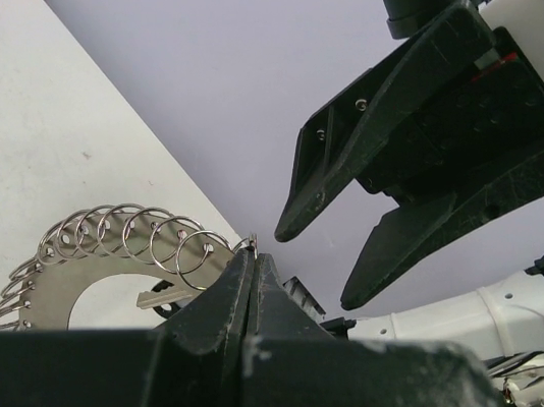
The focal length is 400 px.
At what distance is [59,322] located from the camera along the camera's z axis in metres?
0.185

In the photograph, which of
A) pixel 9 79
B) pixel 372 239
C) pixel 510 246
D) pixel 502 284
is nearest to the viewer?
pixel 372 239

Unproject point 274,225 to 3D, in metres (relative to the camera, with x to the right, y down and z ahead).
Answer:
(0.005, 0.040, 0.728)

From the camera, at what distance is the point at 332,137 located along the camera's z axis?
19.7 centimetres

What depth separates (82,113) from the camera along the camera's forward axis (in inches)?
22.13

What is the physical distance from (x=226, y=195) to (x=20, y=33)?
1.298 feet

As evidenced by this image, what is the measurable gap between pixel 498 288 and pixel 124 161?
48.9 centimetres

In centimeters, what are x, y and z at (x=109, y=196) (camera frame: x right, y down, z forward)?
(-20.4, -0.8, 50.0)

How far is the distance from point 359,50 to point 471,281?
41.8 cm

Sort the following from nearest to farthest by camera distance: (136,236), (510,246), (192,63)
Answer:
(136,236) → (510,246) → (192,63)

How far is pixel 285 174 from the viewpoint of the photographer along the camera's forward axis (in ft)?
2.293

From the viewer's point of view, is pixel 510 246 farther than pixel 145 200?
Yes

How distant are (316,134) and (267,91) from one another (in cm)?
47.5

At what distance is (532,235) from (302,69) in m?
0.446

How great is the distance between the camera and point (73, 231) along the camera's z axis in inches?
6.62

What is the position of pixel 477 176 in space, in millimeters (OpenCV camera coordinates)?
(100, -13, 194)

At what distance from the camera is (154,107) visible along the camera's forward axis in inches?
28.61

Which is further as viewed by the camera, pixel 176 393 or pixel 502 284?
pixel 502 284

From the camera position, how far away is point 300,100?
2.170 ft

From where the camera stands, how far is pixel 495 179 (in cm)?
18.0

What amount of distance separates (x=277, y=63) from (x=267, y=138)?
4.85 inches

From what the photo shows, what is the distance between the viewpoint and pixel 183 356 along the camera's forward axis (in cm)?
4.0

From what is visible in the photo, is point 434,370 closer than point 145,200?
Yes
